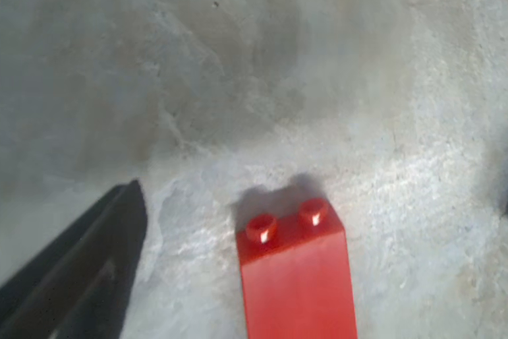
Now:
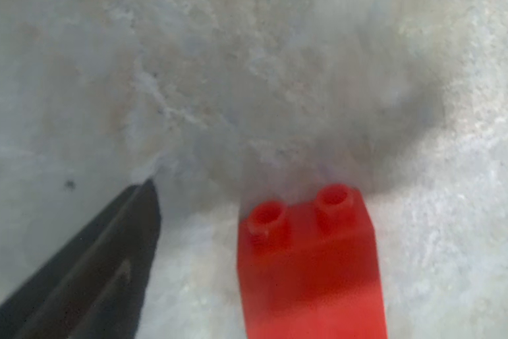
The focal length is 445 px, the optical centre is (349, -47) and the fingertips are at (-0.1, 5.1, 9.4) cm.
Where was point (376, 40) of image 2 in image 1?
[343, 82]
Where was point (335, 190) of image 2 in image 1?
[312, 205]
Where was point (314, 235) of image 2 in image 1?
[297, 242]
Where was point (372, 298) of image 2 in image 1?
[345, 296]
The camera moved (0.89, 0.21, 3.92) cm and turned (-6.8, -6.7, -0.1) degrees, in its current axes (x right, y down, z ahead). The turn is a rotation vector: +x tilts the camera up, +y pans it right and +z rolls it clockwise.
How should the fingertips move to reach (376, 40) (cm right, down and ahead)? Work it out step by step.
In image 1: (343, 82)
Lens distortion: small
Corrected for the turn = (343, 82) rotated by (6.8, 6.7, 0.1) degrees = (395, 27)
Shift in x = 395 - 376 = 19 px
Pixels from centre = 395 - 349 = 46 px
Depth = (focal length * move right - pixels from centre * move ahead) / shift = (445 * 0.89 - 46 * 3.92) / 19 = (396.05 - 180.32) / 19 = 215.73 / 19 = 11.4 cm
Right of the camera = (x - centre x) * depth / focal length = (376 - 349) * 11.4 / 445 = 0.7 cm
Down from the camera = (y - centre y) * depth / focal length = (40 - (-47)) * 11.4 / 445 = 2.2 cm
From the fingertips = (right, down, depth) - fingertips = (0.7, 2.2, 11.4) - (-0.1, 5.1, 9.4) = (0.8, -2.9, 2.0) cm
Between the fingers? no
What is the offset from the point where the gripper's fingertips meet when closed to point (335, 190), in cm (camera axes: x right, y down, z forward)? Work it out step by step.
In image 1: (312, 205)
Lens distortion: small, but non-square pixels can throw off triangulation
Depth ≈ 11.1 cm
Right of the camera ≈ -0.4 cm
Down from the camera ≈ 5.5 cm
From the fingertips = (right, down, depth) - fingertips = (-0.4, 5.5, 11.1) - (-0.1, 5.1, 9.4) = (-0.3, 0.4, 1.7) cm
Between the fingers? maybe
